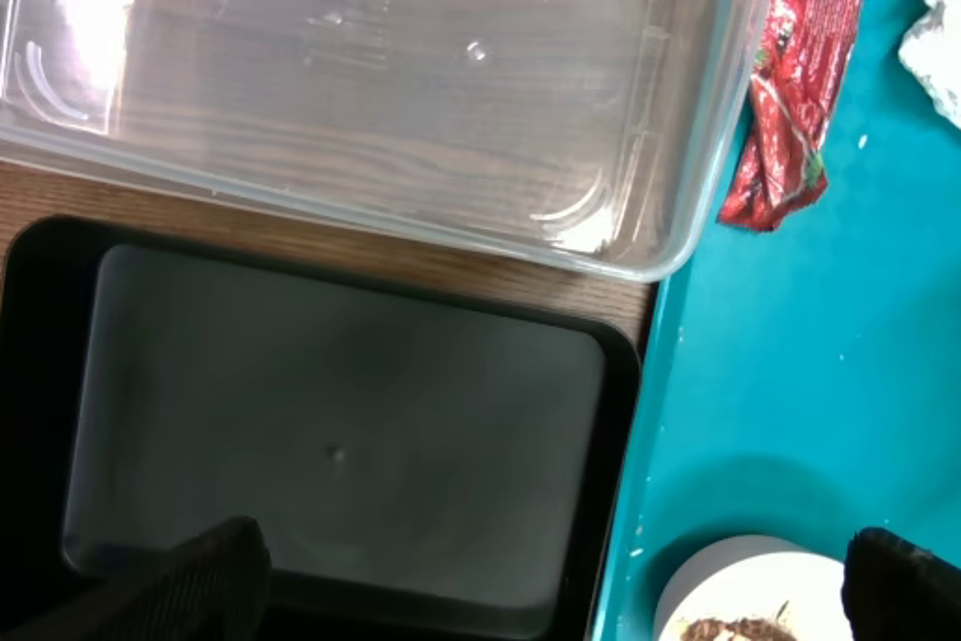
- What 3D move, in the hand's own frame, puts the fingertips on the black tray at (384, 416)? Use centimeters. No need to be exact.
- 9 cm to the left, 10 cm down, 19 cm forward.
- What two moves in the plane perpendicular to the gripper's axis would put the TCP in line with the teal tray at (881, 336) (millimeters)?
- 168 mm to the right, 65 mm down.
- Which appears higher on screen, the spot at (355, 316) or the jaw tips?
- The spot at (355, 316).
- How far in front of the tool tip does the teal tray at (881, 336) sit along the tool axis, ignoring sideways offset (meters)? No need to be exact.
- 0.21 m.
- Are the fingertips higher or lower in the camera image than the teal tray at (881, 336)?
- Lower.
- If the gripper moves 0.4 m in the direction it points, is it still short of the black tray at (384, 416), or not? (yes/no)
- No.
